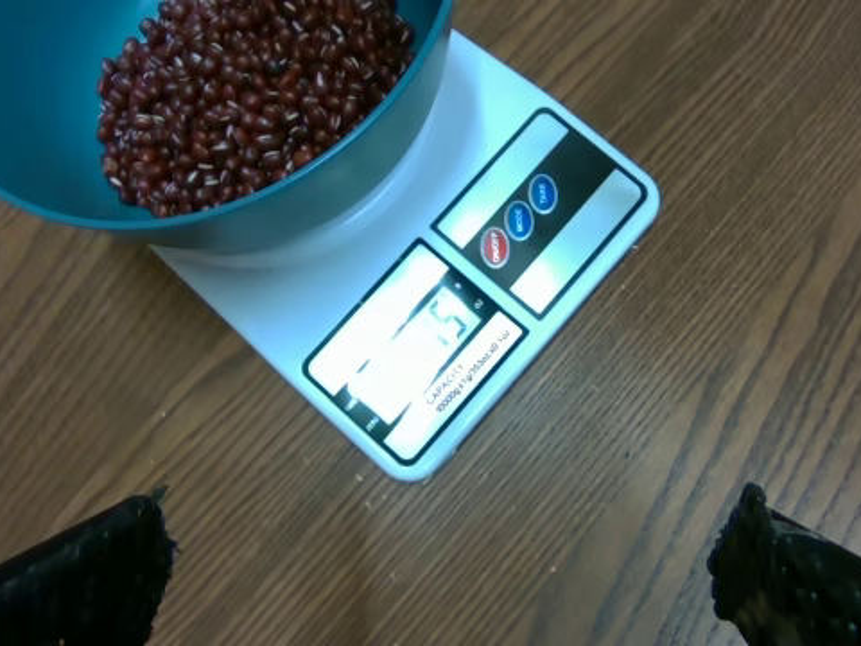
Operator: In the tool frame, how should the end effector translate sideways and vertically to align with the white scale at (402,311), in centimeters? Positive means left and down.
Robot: (1.9, 2.0)
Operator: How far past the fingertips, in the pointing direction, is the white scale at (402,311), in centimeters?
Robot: 13.0
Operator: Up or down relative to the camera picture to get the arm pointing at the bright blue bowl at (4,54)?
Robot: up
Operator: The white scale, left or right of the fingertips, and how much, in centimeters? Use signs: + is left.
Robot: 1.9
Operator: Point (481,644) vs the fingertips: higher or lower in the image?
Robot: lower
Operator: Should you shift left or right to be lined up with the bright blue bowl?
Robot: left
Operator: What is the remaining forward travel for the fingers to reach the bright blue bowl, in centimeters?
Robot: 14.4
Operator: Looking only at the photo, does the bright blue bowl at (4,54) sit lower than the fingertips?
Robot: no
